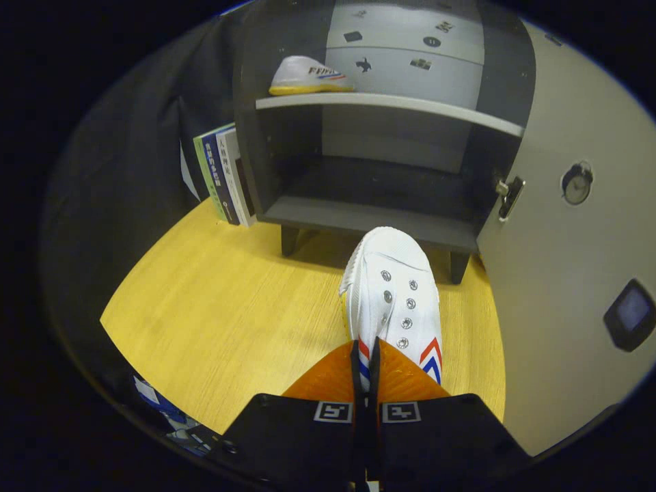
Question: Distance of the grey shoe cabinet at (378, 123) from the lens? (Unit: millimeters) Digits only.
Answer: 440

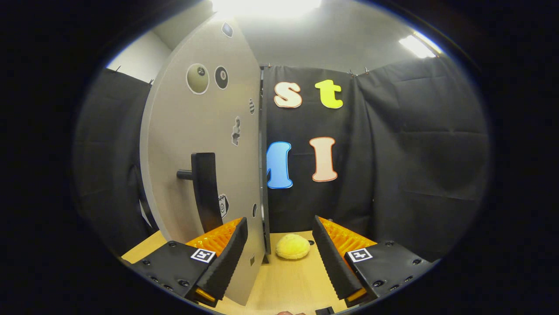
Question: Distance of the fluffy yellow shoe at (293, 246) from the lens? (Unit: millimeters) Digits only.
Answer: 554

